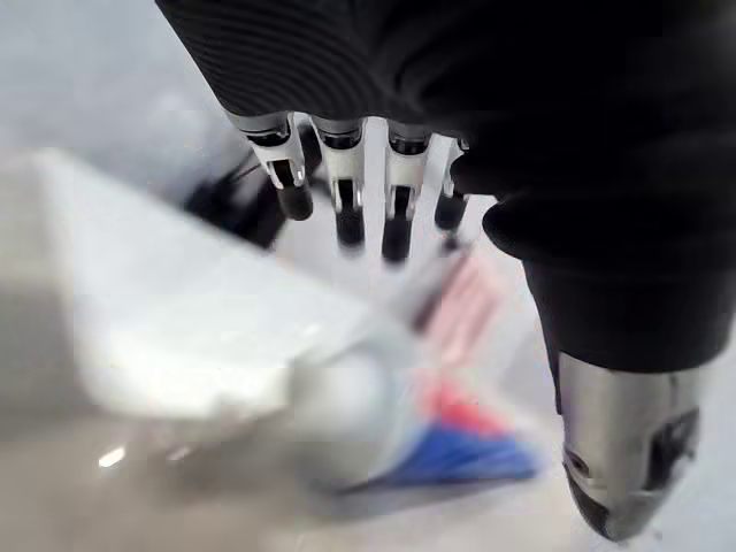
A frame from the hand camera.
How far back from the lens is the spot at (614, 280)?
6.5 centimetres.
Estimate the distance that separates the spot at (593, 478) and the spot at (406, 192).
Roughly 13.4 centimetres.
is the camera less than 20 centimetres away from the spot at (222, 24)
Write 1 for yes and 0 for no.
1
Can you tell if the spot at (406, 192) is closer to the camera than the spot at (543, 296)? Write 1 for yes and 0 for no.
0
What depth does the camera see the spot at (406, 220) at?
About 18.6 centimetres from the camera.
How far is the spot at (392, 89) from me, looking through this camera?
Somewhere near 7.5 centimetres.
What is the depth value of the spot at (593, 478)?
9.5 centimetres or so.
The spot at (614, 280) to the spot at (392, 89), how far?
Just about 5.9 centimetres.
